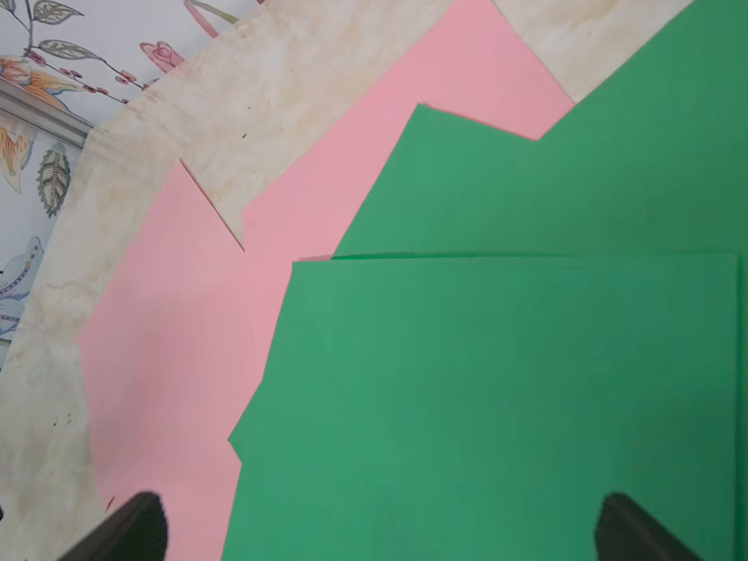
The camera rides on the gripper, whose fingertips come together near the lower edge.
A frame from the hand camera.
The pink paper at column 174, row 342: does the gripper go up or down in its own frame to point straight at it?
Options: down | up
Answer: down
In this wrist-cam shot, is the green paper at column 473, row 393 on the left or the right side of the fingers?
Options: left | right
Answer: right
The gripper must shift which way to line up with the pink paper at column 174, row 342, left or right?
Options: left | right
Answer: left
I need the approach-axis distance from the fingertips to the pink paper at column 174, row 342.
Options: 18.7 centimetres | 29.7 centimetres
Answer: 18.7 centimetres
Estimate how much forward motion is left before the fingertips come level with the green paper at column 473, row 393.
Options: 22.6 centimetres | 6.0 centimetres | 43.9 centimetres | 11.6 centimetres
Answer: 6.0 centimetres
